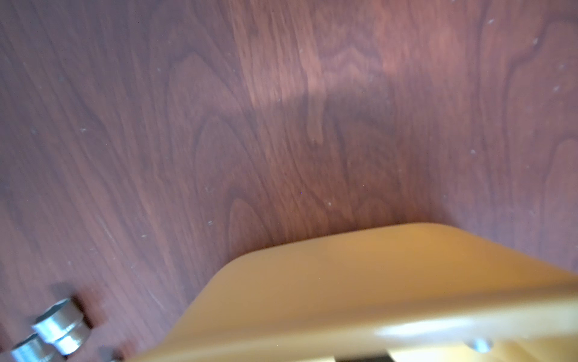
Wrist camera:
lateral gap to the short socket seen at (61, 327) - Left: 0.121 m.
